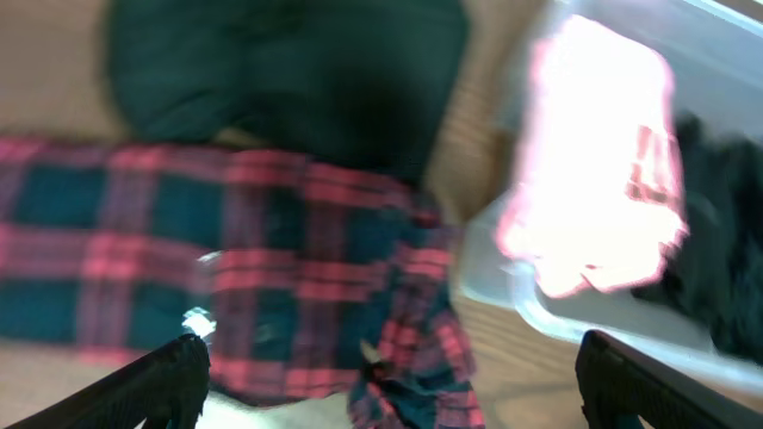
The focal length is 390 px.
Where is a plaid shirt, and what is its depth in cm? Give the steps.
Position in the image: (329, 281)
Edge pixels: (236, 397), (248, 150)
Size in the image = sqrt((248 - 236)^2 + (397 - 150)^2) = 247 px
True size ≈ 17.1 cm
Distance from the camera = focal length * true size / size in the image = 390 * 17.1 / 247 = 27.0 cm
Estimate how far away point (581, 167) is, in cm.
30.2
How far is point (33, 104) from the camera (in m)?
0.296
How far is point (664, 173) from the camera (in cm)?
30.5
